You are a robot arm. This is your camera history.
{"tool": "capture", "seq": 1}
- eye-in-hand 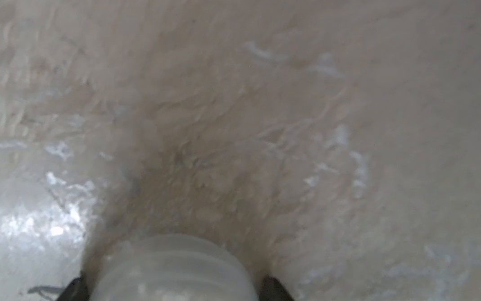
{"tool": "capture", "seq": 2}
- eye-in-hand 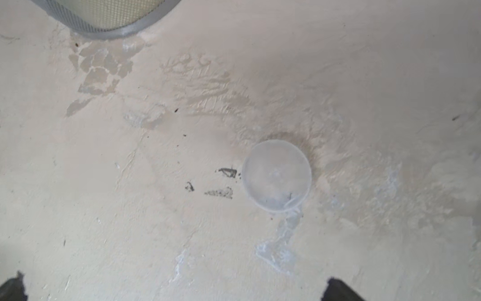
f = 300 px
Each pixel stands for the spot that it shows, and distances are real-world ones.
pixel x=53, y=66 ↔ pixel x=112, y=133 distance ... 0.12m
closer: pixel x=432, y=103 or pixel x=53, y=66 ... Pixel x=432, y=103
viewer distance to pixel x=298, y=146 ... 0.27m
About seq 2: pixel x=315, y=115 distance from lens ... 0.28m
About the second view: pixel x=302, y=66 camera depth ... 0.28m
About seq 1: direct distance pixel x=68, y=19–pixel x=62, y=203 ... 0.05m
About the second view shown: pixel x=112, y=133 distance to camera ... 0.30m
